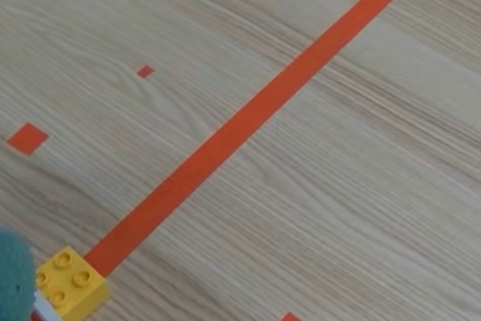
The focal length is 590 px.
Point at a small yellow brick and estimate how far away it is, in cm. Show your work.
Location: (74, 288)
Edges: (51, 259), (92, 310)
Size in pixels = sqrt((92 - 51)**2 + (310 - 259)**2) = 65 px
Real size ~ 3.7 cm
Distance = focal length * real size / size in pixels = 590 * 3.7 / 65 = 33.6 cm
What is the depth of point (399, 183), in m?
0.38
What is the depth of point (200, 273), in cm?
34.3
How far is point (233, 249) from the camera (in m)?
0.35
